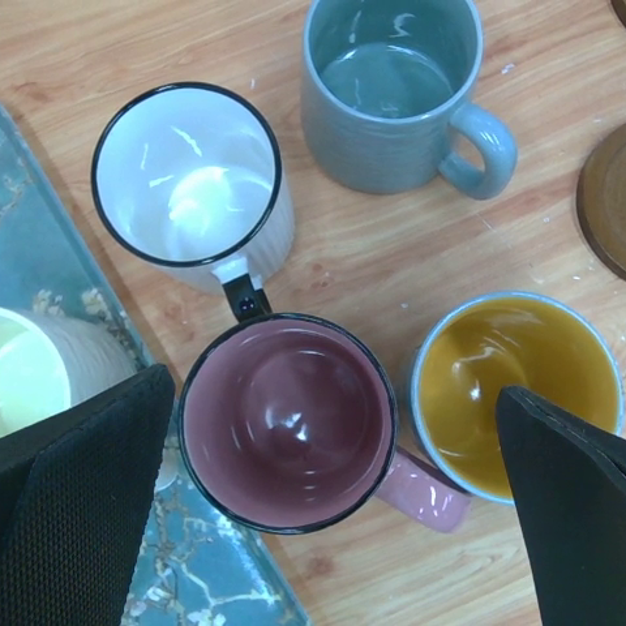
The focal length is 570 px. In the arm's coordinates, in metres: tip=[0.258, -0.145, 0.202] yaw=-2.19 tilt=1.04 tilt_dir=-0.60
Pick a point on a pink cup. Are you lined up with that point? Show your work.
Pink cup: at (288, 407)
Going straight down, the gripper lands at: (344, 403)
Error right in the picture ≈ -0.032 m
Error up in the picture ≈ -0.003 m
Picture right, in the arm's axes = (cos(yaw), sin(yaw)) = (cos(-2.19), sin(-2.19)) = (-0.580, -0.814)
Picture up, in the arm's axes = (-sin(yaw), cos(yaw)) = (0.814, -0.580)
Move = error right × picture right + error up × picture up = -0.032 × (-0.580, -0.814) + (-0.003) × (0.814, -0.580) = (0.016, 0.028) m
Target = tip + move = (0.258, -0.145) + (0.016, 0.028) = (0.274, -0.117) m
Length of the move = √(0.016² + 0.028²) = 0.032 m
Lined up (within 0.02 m)? 0.032 ≥ 0.02, so no
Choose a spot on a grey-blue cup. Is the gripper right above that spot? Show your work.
Grey-blue cup: at (391, 51)
Going straight down, the gripper lands at: (344, 403)
Error right in the picture ≈ 0.026 m
Error up in the picture ≈ 0.220 m
Picture right, in the arm's axes = (cos(yaw), sin(yaw)) = (cos(-2.19), sin(-2.19)) = (-0.580, -0.814)
Picture up, in the arm's axes = (-sin(yaw), cos(yaw)) = (0.814, -0.580)
Move = error right × picture right + error up × picture up = 0.026 × (-0.580, -0.814) + 0.220 × (0.814, -0.580) = (0.164, -0.149) m
Target = tip + move = (0.258, -0.145) + (0.164, -0.149) = (0.422, -0.294) m
Length of the move = √(0.164² + (-0.149)²) = 0.222 m
Lined up (within 0.02 m)? 0.222 ≥ 0.02, so no
